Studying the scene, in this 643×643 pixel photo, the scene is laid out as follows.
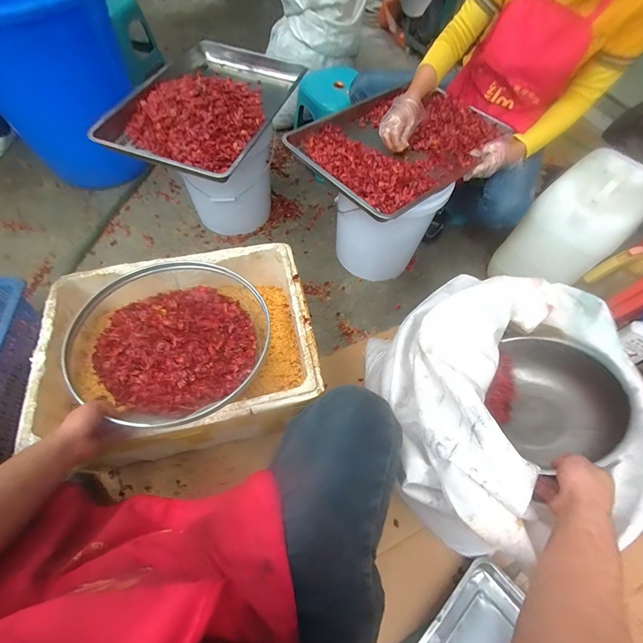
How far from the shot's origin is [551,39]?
32.33 inches

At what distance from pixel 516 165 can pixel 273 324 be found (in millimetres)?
796

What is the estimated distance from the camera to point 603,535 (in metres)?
0.347

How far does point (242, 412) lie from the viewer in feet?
2.191

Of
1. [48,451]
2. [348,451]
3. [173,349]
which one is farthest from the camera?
[173,349]

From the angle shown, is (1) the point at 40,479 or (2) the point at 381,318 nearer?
(1) the point at 40,479

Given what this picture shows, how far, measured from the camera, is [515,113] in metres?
0.985

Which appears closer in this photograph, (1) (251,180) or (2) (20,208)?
(1) (251,180)

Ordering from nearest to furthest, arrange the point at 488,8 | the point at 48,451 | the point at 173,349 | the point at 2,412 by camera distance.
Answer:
the point at 48,451 < the point at 173,349 < the point at 2,412 < the point at 488,8

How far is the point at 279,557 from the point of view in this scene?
1.244 ft

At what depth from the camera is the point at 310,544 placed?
0.383 metres

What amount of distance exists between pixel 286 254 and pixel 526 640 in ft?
2.588

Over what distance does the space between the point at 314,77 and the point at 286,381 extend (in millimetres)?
1213

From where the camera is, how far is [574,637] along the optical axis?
275 mm

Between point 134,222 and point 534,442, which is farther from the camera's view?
point 134,222

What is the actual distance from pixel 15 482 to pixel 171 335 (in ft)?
1.115

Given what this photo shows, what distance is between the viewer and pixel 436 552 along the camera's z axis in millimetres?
777

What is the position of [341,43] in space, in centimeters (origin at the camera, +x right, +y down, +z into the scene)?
(8.0, -112.0, 131.6)

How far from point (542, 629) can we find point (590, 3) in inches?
46.52

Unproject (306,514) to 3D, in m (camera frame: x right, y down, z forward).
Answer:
(-0.018, 0.231, 0.391)

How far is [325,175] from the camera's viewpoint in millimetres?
806

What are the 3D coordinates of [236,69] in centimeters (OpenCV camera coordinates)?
(-29.4, -86.9, 112.6)

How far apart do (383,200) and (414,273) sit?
45.9cm
